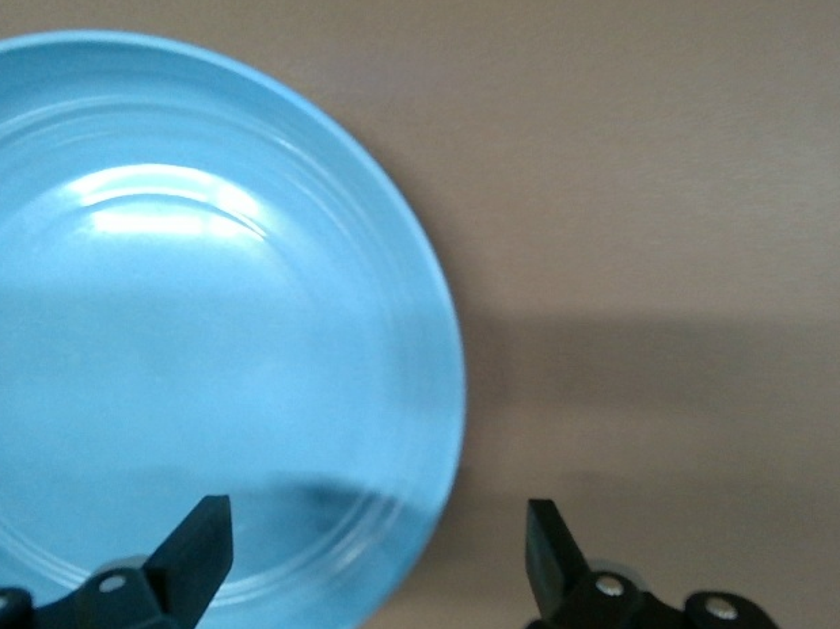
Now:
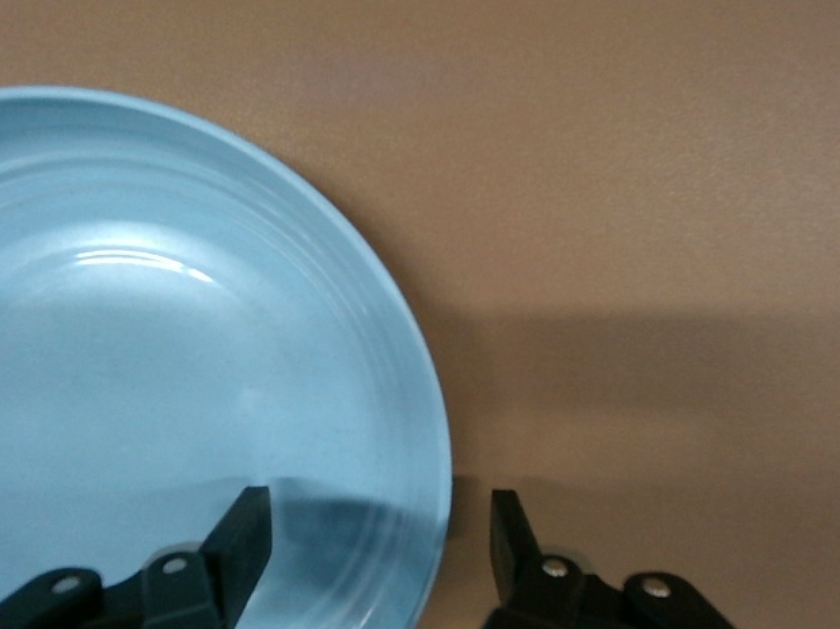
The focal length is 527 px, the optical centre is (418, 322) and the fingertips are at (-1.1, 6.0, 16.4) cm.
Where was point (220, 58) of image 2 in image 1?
[260, 16]
